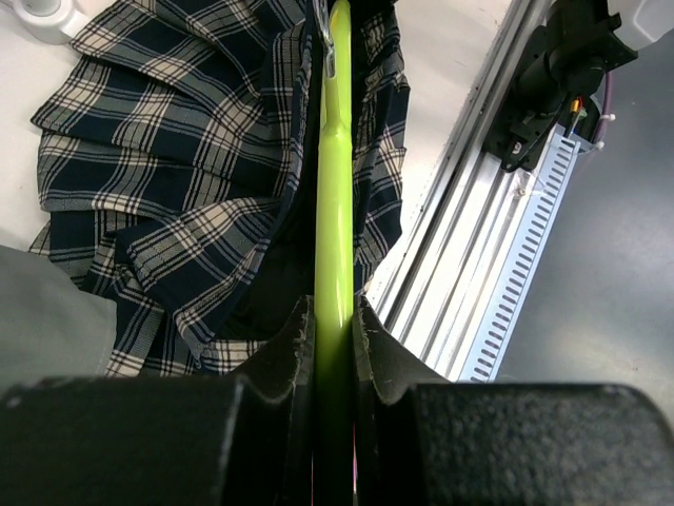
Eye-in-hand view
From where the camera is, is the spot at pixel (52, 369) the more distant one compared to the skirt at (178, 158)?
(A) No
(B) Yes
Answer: A
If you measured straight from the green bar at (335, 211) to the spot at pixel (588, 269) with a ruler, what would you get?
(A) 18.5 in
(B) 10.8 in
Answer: A
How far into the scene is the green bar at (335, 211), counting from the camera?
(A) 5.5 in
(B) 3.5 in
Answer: A
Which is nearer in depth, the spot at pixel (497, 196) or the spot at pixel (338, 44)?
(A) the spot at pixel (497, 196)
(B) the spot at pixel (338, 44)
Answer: B
